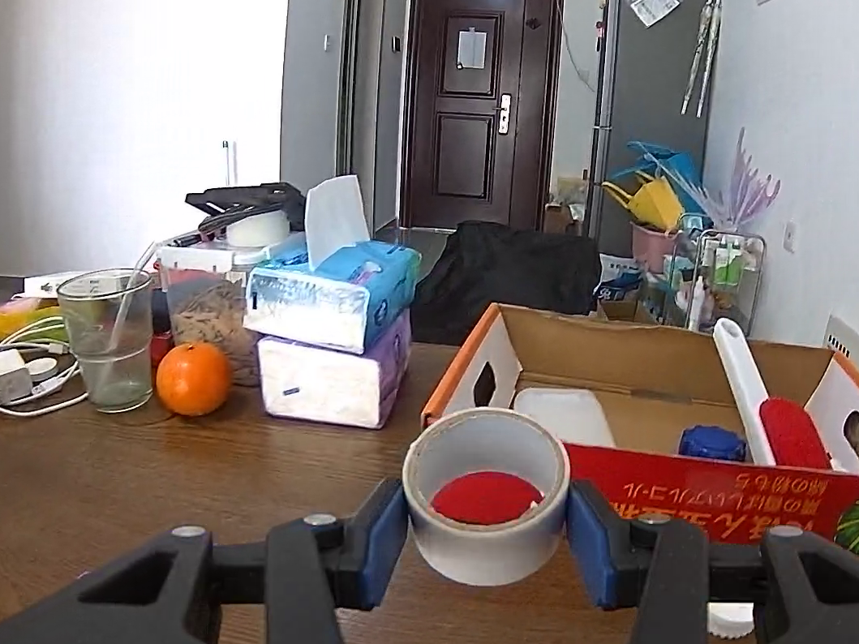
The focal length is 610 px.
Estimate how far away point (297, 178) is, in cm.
279.9
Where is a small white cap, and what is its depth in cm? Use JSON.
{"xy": [728, 618], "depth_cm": 27.3}
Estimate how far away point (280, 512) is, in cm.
35.7
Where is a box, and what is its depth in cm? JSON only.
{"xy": [345, 303], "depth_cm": 42.7}
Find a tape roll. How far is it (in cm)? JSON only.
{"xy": [481, 439], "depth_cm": 16.1}
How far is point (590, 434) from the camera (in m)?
0.40
